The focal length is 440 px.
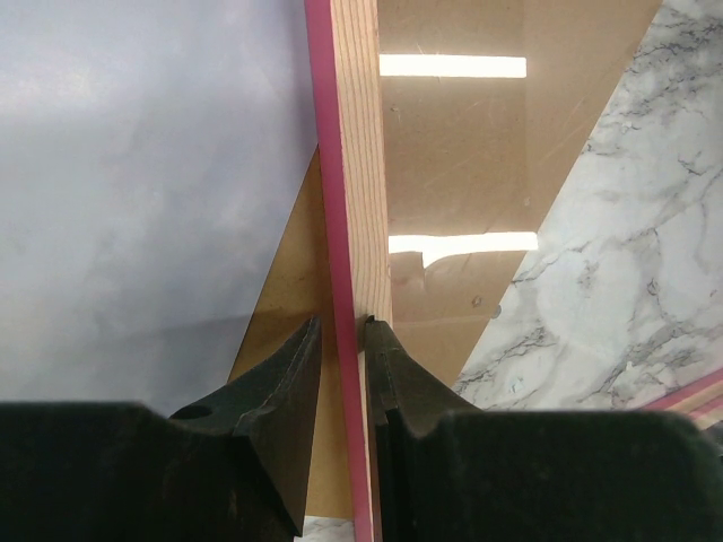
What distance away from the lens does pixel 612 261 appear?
23.7 centimetres

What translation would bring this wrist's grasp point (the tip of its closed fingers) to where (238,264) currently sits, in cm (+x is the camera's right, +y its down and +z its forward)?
(-3.5, -2.3, -0.3)

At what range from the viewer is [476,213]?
0.185 m

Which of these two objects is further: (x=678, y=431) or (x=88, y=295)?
(x=88, y=295)

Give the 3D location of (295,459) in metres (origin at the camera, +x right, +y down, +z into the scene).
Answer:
(-0.012, 0.032, 0.078)

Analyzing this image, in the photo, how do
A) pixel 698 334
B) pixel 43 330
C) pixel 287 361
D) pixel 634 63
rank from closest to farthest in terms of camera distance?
pixel 287 361 → pixel 43 330 → pixel 634 63 → pixel 698 334

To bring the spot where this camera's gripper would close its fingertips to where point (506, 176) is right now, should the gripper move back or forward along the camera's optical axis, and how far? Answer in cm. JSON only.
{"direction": "forward", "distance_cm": 3.7}

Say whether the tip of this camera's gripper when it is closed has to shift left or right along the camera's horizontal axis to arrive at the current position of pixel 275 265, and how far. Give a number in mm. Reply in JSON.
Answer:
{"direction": "left", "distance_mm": 24}

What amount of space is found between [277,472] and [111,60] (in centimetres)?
11.6

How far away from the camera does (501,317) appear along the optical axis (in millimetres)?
212

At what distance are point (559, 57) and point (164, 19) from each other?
0.490 feet

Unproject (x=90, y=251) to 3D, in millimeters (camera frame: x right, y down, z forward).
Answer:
(-79, -7, 127)

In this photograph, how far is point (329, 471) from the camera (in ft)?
0.609

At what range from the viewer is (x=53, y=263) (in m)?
0.124

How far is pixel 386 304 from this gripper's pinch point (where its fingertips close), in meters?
0.022

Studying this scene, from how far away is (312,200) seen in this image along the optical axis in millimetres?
148

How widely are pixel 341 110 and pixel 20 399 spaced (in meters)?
0.130

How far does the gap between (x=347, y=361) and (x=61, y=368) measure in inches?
3.62

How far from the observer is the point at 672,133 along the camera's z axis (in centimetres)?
22.9

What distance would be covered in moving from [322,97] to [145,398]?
0.114 meters

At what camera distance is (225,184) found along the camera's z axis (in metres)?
0.137

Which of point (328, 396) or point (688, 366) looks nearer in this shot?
point (328, 396)

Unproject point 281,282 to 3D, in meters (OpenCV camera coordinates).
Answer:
(-0.028, 0.002, 0.153)

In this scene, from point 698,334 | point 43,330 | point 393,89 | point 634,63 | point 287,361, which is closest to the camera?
point 287,361

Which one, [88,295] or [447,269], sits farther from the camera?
[447,269]

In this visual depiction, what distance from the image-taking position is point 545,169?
19.5 centimetres

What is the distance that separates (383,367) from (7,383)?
0.375 ft
